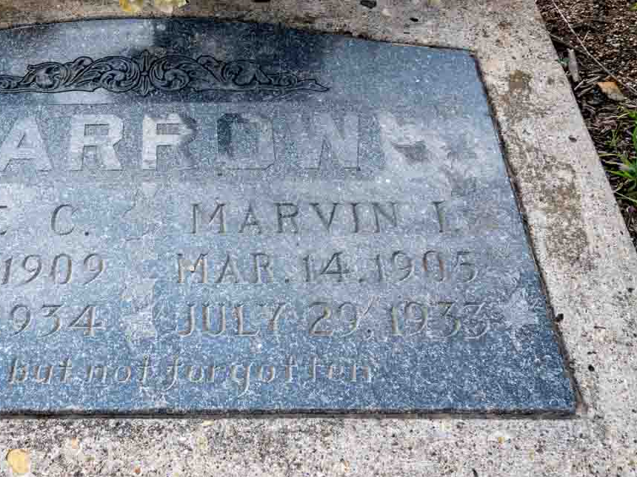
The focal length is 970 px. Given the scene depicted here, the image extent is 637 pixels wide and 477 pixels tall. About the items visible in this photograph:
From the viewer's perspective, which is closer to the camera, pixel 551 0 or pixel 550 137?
pixel 550 137

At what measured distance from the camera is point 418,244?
1.92m

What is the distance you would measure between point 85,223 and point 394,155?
65 cm

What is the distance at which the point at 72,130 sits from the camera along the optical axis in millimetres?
2006

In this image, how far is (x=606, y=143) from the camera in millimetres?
2389

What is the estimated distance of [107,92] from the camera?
2082 millimetres

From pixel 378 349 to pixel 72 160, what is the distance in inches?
28.6

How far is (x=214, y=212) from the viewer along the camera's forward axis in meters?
1.92

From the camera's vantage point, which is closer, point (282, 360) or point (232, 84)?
point (282, 360)

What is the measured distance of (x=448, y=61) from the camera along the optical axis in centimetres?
224

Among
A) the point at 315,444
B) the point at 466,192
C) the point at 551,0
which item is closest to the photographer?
the point at 315,444

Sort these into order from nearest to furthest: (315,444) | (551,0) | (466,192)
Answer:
1. (315,444)
2. (466,192)
3. (551,0)

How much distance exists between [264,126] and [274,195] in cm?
19

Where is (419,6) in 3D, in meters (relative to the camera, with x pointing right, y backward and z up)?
(0.24, -2.35, 0.56)

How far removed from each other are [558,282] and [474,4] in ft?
2.59

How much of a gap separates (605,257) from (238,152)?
0.74 metres

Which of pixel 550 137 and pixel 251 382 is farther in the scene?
pixel 550 137

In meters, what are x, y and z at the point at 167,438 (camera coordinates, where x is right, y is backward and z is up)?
(-0.26, -1.66, -0.34)

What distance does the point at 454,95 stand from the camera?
2.18m

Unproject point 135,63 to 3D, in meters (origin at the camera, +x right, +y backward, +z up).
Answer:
(-0.41, -2.14, 0.40)

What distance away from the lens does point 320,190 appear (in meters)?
1.97

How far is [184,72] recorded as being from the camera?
84.1 inches

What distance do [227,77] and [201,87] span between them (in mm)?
67
